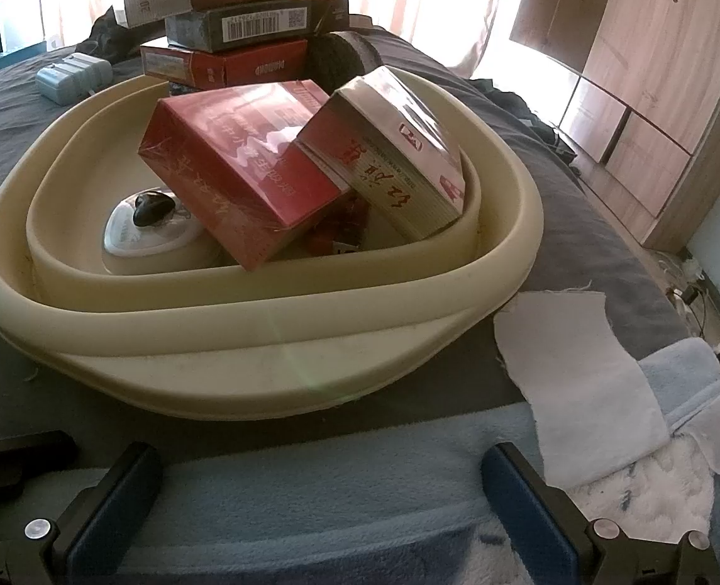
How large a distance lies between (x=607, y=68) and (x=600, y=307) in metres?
1.883

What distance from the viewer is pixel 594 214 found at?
0.717ft

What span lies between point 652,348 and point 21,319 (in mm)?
241

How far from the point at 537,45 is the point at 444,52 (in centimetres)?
52.1

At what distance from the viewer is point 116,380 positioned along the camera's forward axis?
0.263 feet

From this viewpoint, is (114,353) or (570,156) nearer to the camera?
(114,353)

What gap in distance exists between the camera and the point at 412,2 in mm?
1560

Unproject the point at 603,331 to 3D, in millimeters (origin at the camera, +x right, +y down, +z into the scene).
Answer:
(108, 14, 148)

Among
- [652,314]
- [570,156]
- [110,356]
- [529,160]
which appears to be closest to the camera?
[110,356]

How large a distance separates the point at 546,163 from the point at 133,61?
1.560ft

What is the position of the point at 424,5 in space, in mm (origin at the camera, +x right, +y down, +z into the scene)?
(368, -1478, 1583)

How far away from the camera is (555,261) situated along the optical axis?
0.172 metres

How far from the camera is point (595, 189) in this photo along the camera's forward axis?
1.535 m

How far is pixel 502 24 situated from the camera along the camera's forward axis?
5.384 ft

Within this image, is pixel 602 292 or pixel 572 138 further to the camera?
pixel 572 138

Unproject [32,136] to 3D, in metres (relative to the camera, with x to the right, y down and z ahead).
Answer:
(-0.284, -0.152, 0.234)

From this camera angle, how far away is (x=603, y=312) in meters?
0.155

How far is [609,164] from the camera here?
4.723ft

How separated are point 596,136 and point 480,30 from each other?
0.840 meters

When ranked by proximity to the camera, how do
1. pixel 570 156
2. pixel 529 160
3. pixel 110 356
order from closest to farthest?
1. pixel 110 356
2. pixel 529 160
3. pixel 570 156

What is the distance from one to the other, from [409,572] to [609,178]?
1875 mm

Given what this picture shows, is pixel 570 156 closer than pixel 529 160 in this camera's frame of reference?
No

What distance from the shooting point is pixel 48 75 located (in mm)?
284
